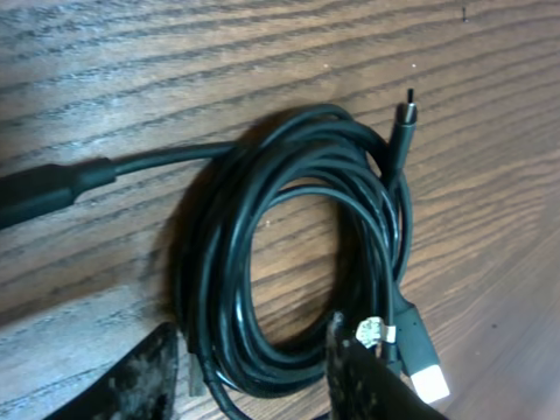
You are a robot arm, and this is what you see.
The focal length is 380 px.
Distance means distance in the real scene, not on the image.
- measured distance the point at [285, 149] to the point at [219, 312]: 5.0 centimetres
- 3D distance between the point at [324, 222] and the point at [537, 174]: 21.3 centimetres
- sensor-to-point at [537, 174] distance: 28.2 centimetres
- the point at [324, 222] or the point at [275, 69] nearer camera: the point at [275, 69]
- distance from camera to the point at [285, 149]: 11.1 centimetres
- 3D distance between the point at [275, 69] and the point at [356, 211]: 5.5 centimetres
